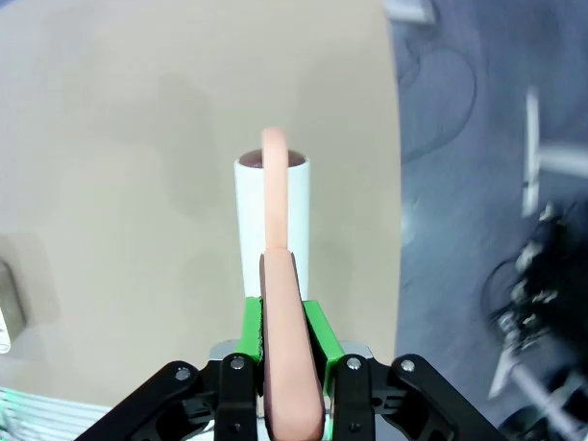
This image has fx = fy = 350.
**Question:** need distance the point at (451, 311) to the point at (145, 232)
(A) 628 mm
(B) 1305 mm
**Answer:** (B)

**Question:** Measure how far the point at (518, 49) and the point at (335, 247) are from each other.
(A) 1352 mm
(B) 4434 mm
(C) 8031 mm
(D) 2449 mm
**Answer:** (A)

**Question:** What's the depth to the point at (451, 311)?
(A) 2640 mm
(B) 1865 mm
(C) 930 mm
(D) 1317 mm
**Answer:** (D)

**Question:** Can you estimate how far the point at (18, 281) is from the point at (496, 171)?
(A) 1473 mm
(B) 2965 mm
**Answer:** (A)

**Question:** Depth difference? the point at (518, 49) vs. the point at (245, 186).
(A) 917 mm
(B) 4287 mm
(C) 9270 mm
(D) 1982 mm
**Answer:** (A)

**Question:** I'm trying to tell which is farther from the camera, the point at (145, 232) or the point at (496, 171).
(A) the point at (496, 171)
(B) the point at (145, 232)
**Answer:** (A)

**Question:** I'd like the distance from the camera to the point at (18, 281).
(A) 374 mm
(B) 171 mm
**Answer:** (A)

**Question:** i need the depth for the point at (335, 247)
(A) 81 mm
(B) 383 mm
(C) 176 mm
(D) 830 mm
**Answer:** (B)

